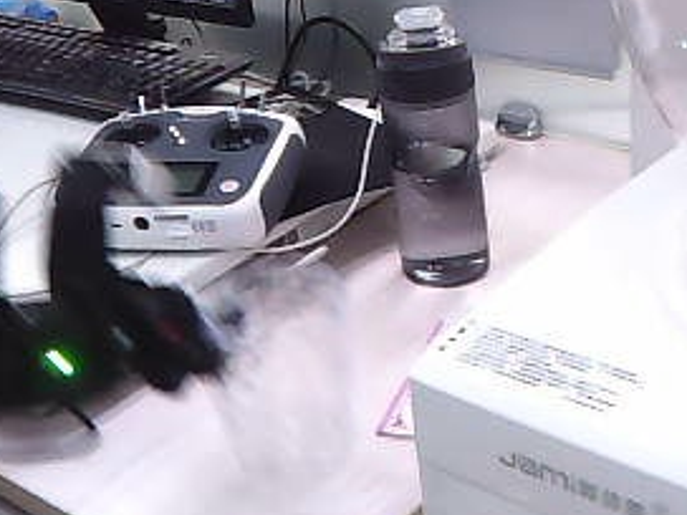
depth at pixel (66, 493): 72 centimeters
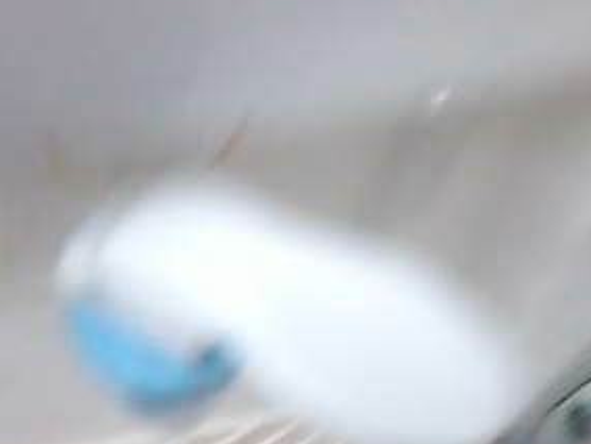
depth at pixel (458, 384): 9 centimeters
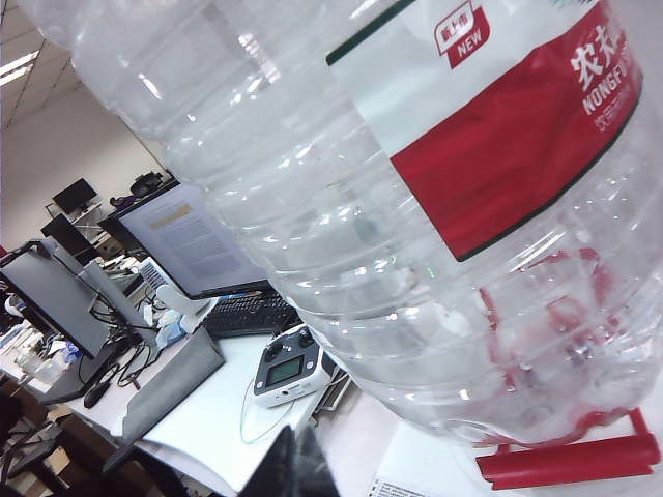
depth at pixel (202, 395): 110 centimeters
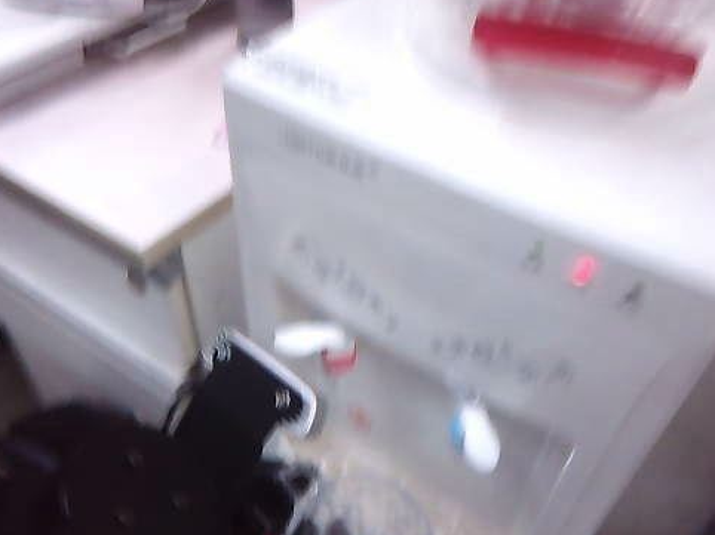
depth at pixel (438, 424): 53 centimeters
